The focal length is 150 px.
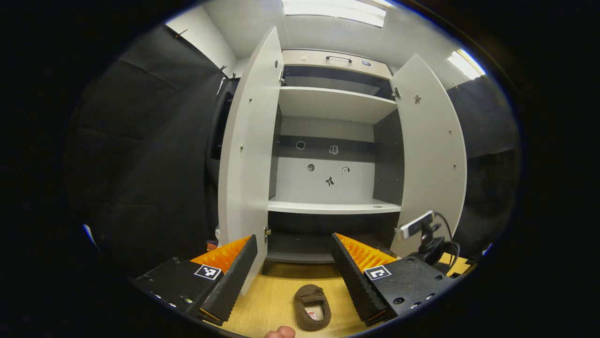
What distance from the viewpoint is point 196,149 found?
717mm

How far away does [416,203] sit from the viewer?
0.312 metres

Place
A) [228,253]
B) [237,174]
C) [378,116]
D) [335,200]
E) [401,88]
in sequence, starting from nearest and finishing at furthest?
[228,253], [237,174], [401,88], [378,116], [335,200]

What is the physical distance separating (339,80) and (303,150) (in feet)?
1.295

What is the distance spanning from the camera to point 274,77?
345 millimetres

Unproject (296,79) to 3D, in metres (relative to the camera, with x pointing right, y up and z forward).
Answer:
(-0.013, 0.455, 0.546)

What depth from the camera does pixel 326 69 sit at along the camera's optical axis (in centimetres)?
46.3

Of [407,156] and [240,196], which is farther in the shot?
[407,156]

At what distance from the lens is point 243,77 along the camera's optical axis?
0.178 metres

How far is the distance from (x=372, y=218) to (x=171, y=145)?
3.396ft

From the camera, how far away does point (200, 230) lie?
27.72 inches

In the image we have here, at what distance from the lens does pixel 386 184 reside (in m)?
0.523

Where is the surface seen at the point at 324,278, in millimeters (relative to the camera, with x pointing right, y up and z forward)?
(86, -418, 383)

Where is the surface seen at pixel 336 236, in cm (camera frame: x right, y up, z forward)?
(3.8, -7.5, 13.4)

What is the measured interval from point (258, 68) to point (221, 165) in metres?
0.218

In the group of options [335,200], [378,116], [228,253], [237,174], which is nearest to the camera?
[228,253]

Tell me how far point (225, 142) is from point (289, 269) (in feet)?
1.730

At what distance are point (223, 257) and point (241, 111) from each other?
19.7cm

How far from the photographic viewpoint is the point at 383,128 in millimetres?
548

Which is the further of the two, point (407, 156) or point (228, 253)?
point (407, 156)

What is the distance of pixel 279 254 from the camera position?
0.405 meters

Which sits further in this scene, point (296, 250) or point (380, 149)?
point (380, 149)

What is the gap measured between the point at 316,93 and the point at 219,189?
0.458m
